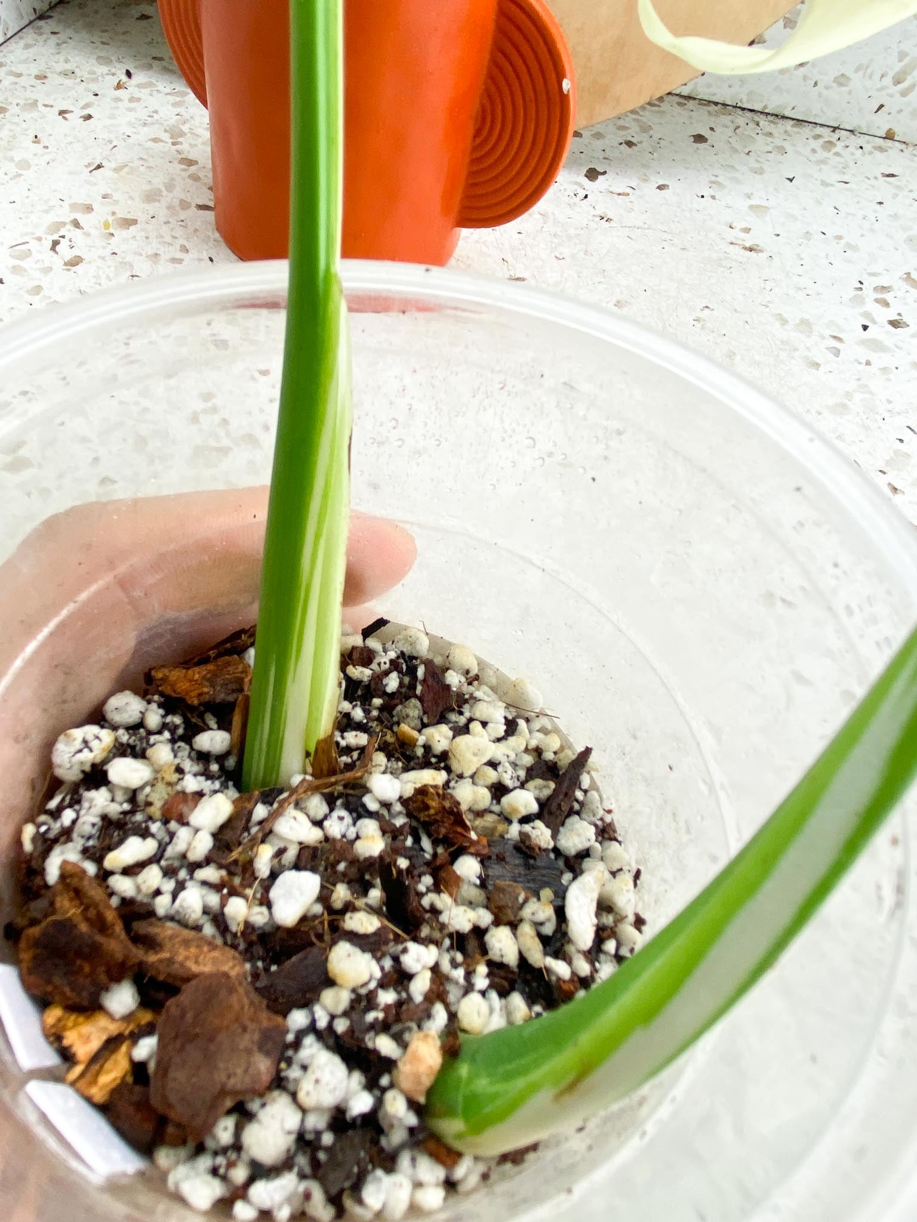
The distance from the camera to the brown bark chip near [213, 1051] is 18.0 cm.
Of the surface at [451, 86] and the surface at [418, 971], the camera is closer to the surface at [418, 971].
The scene depth at the surface at [150, 373] is 22.4 cm.
The camera's distance to the surface at [892, 535] comes out to 20.0 cm.
